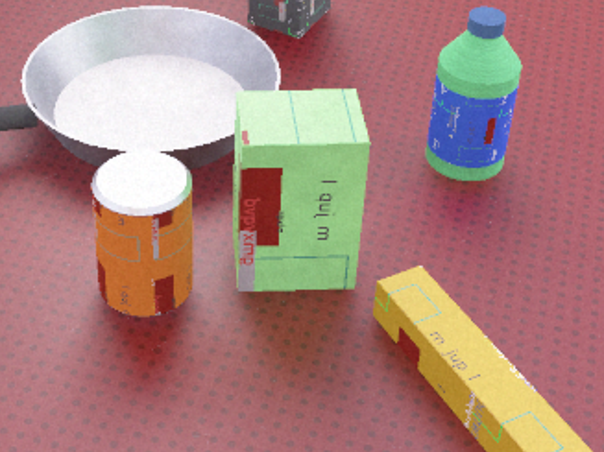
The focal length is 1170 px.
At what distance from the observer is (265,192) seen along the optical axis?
0.86m

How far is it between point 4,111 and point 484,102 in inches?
16.28

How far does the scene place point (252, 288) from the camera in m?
0.92

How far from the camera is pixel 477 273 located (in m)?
0.96

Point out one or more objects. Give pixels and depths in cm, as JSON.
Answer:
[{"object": "pan", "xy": [117, 89], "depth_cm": 111.4}, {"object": "bottle", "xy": [473, 100], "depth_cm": 98.7}, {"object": "box", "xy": [298, 189], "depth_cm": 86.0}]

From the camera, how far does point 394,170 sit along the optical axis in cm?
104.9

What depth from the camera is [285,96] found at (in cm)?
87.5

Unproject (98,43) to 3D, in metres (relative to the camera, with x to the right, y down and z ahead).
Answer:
(-0.202, -0.182, 1.142)

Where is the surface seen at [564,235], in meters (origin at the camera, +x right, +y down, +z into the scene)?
(0.216, 0.006, 0.997)

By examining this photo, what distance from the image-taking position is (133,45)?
1.16 metres

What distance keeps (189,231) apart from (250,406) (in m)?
0.13

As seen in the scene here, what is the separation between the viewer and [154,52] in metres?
1.16

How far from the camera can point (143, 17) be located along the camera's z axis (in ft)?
3.79
